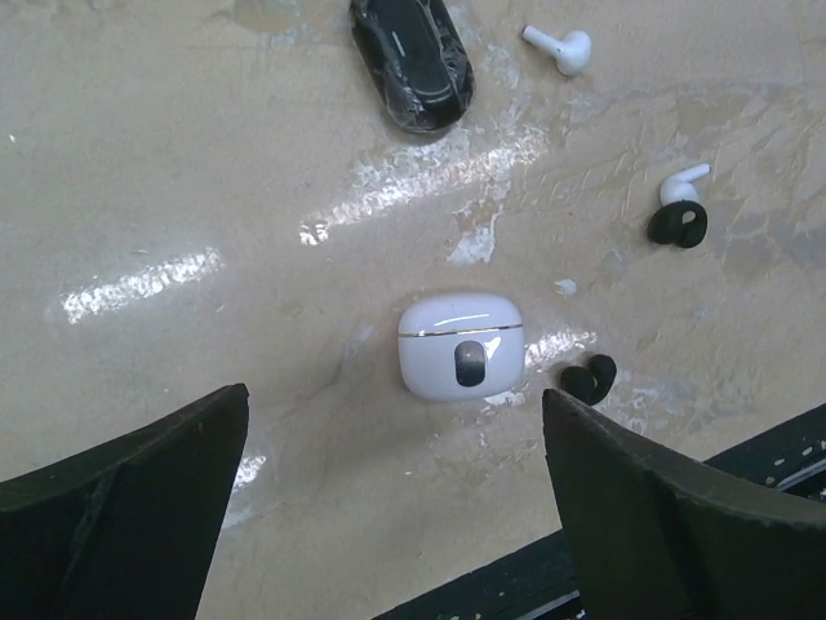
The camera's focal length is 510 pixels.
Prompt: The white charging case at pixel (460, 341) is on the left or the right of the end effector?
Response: right

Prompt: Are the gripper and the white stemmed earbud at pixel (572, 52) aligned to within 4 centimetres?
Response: no

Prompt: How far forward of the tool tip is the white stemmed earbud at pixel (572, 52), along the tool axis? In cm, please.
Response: 15.0 centimetres

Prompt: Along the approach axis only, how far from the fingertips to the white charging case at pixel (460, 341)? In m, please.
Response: 0.047 metres

